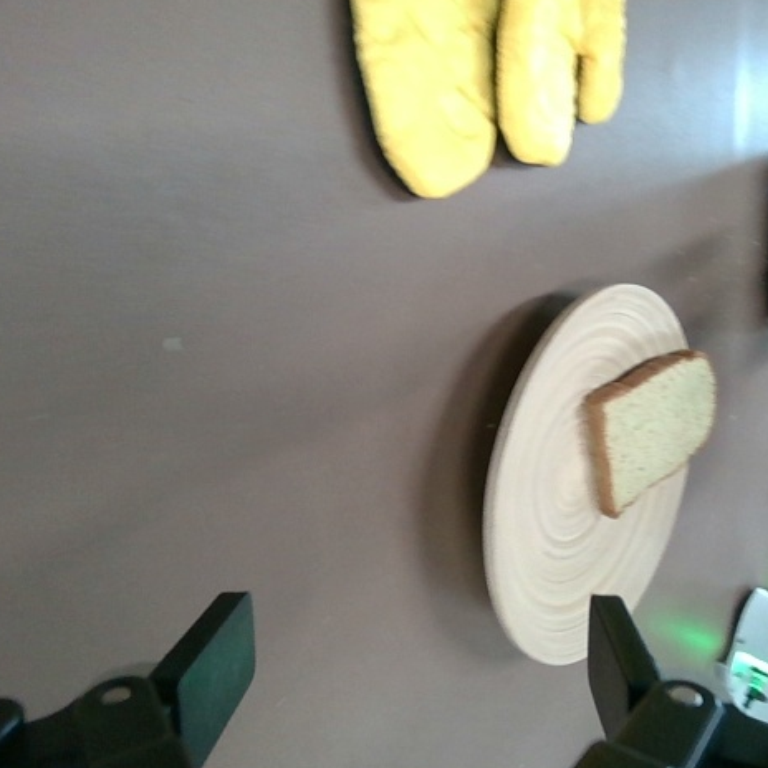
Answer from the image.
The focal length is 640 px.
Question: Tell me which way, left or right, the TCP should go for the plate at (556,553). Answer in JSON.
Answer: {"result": "right"}

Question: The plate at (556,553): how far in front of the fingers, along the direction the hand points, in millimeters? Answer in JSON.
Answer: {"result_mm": 339}

